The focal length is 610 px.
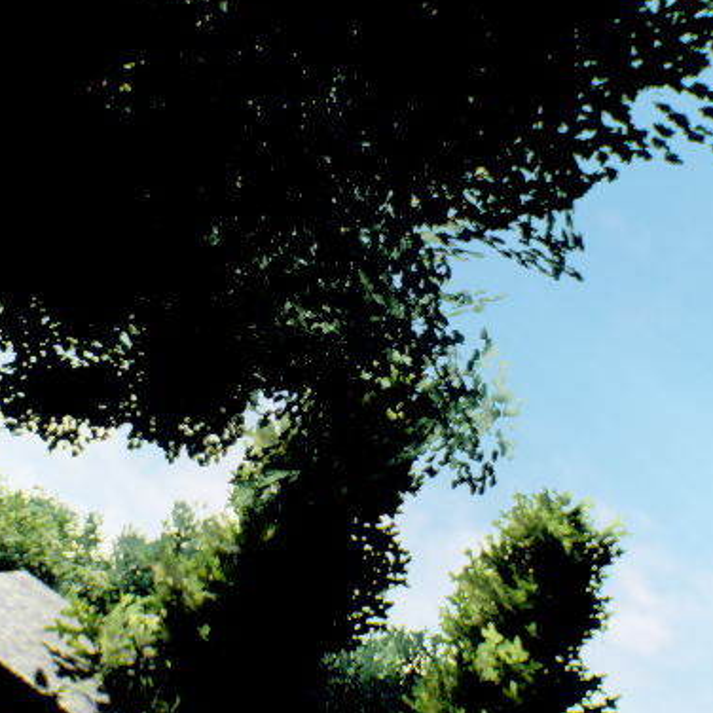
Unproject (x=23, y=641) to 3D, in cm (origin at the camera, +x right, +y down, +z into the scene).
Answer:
(-822, 702, 1438)

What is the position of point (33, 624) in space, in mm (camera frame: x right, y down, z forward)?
(-8721, 7216, 15729)

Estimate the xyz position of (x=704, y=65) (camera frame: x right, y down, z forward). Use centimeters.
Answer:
(599, -505, 1097)

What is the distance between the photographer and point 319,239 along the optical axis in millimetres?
10523

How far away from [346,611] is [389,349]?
8.48 meters

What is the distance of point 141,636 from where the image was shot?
15550 mm

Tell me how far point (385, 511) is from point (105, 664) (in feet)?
32.8

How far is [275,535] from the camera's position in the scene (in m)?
18.3

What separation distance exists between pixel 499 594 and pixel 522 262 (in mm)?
22328

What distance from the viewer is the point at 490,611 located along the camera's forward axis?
3143 cm

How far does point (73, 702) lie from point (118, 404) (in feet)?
23.5

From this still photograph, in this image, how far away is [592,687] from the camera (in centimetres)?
2779

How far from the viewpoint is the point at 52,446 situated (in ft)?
54.3

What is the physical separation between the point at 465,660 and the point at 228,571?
14.6 m

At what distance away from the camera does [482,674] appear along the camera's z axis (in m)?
27.6

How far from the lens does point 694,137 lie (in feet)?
39.2

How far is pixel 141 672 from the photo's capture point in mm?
15279
